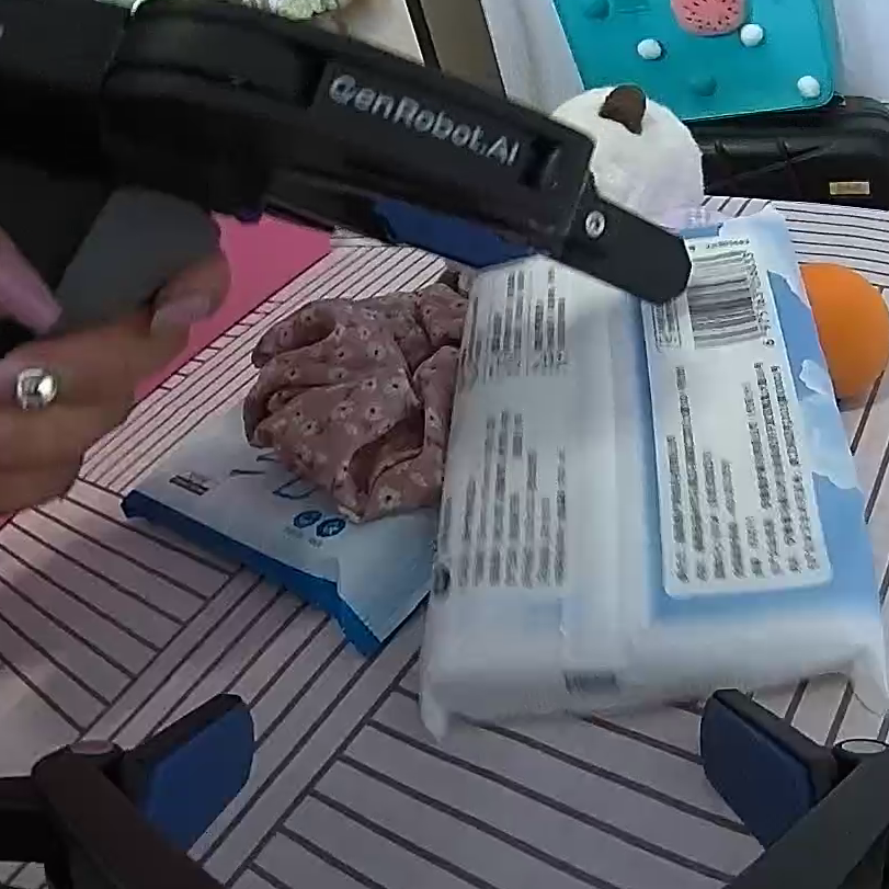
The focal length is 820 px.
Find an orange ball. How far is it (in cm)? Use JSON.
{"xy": [855, 323], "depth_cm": 20.7}
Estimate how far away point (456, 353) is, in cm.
22.4
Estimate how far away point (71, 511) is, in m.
0.287
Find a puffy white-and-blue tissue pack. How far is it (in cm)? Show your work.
Location: (653, 501)
Edge pixels: (445, 482), (851, 459)
Size in pixels = √((851 - 445)² + (482 - 459)²) = 407 px
Actual size ≈ 9.3 cm
Distance = focal length · actual size / size in pixels = 820 · 9.3 / 407 = 18.7 cm
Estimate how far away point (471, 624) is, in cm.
16.6
